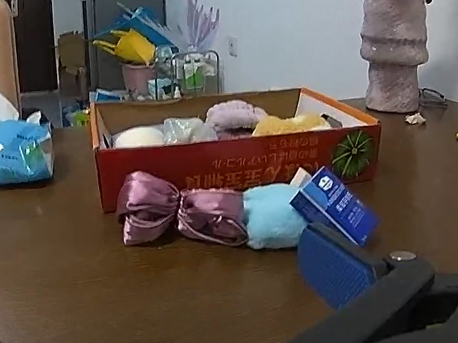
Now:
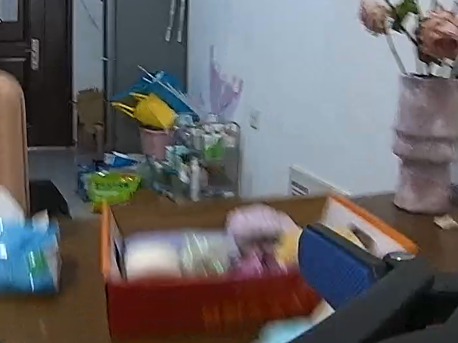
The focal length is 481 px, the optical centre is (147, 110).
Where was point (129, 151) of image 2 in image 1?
[112, 88]
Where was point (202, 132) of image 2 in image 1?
[182, 62]
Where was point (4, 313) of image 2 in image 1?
[2, 200]
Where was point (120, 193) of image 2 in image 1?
hidden
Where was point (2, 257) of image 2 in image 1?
[0, 149]
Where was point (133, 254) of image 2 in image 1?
[119, 137]
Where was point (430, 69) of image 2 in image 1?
out of view
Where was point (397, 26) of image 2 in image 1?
out of view
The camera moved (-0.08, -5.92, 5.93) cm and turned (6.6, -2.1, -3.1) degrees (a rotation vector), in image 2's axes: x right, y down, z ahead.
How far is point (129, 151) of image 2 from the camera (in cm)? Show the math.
In image 1: (112, 88)
Lens distortion: small
With the camera's turn undone = (112, 88) rotated by (-6.6, 2.1, 3.1) degrees = (129, 142)
Disparity in y = 142 − 151 = -9 px, too small to triangulate
Estimated depth ≈ 329.4 cm
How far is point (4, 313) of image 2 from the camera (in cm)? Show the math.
In image 1: (2, 200)
Lens distortion: too large to triangulate
Estimated depth ≈ 45.6 cm
